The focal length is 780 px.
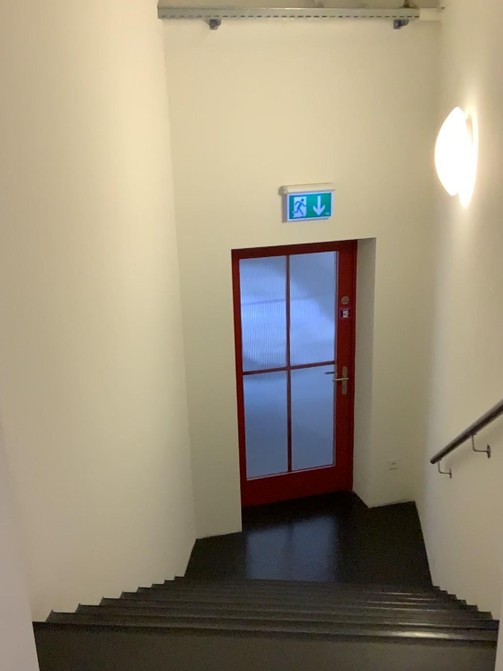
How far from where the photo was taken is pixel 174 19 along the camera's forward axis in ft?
14.9

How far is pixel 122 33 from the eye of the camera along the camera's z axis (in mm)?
3675

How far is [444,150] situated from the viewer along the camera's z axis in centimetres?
404

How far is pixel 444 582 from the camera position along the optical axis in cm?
430

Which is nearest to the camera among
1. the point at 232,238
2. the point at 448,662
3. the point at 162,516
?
the point at 448,662

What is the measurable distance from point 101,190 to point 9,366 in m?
1.16

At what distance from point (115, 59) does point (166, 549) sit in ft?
8.68

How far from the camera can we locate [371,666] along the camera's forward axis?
2.18 m

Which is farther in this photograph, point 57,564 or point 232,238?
point 232,238

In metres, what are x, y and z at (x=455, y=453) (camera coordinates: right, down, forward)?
(1.04, 0.61, 3.93)

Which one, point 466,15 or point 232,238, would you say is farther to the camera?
point 232,238

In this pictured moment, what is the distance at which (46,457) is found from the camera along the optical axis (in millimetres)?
2724

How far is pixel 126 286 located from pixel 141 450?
0.83 metres

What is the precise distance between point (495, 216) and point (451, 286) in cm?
119

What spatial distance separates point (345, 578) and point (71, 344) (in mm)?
2451

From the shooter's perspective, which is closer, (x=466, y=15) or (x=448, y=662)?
(x=448, y=662)

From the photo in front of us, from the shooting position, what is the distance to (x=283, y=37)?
4.82 metres

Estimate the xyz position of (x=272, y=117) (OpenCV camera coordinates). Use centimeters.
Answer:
(13, -135, 490)

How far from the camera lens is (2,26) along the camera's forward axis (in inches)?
93.2

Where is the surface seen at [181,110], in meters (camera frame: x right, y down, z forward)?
(-0.42, -1.34, 4.73)

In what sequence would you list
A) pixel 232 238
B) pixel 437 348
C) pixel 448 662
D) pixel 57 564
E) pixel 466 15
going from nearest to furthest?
pixel 448 662 → pixel 57 564 → pixel 466 15 → pixel 437 348 → pixel 232 238

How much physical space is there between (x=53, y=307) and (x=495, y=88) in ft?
6.42

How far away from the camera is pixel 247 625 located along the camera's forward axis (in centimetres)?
248
